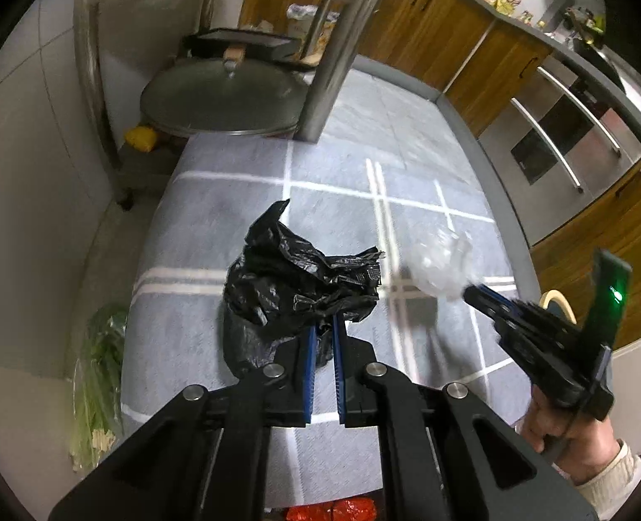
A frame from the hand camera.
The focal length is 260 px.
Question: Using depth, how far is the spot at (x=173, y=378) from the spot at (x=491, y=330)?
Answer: 14.7 inches

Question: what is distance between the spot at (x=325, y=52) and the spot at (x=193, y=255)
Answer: 10.1 inches

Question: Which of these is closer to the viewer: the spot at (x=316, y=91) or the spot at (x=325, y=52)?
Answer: the spot at (x=325, y=52)

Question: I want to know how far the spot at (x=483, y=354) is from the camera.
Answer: 10.5 inches

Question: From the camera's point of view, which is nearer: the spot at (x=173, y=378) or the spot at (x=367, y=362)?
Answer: the spot at (x=367, y=362)

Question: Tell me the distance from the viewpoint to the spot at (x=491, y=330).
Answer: 11.4 inches

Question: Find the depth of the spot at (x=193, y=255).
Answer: 8.4 inches

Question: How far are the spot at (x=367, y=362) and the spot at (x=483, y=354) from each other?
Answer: 11.0 inches

